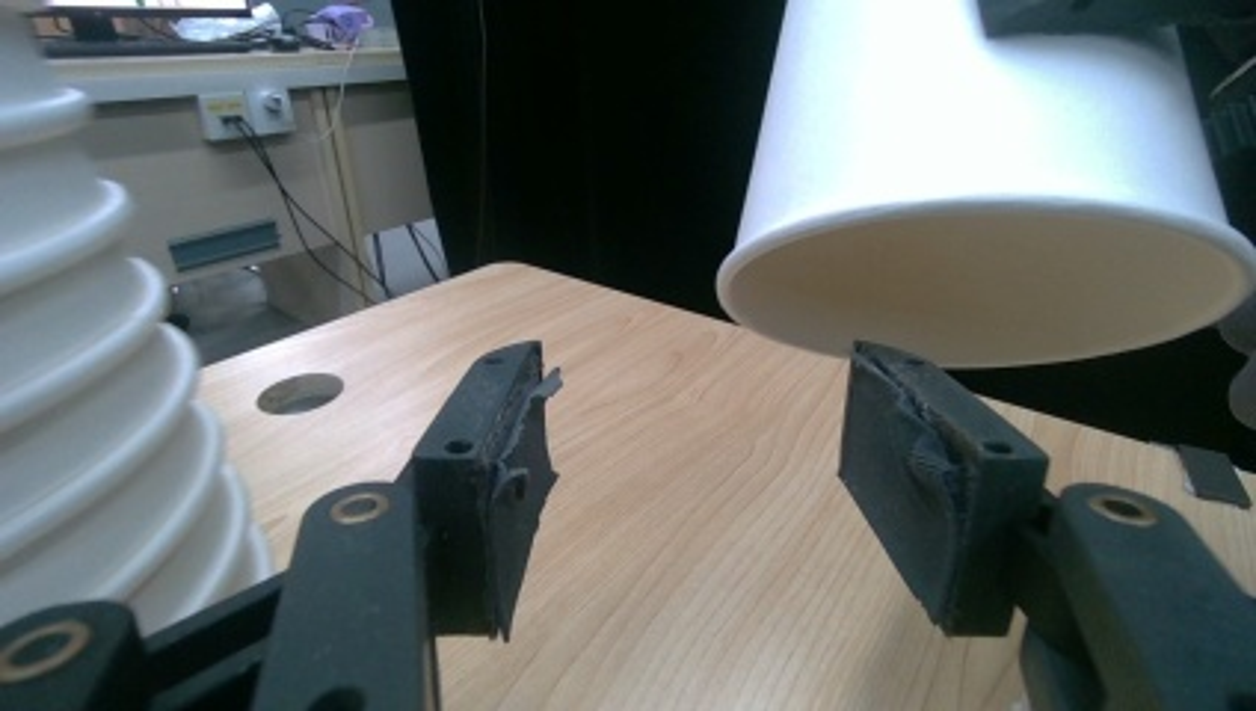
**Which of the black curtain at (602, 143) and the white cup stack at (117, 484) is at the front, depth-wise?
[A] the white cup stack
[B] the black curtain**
A

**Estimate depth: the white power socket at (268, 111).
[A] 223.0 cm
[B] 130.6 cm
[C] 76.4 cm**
B

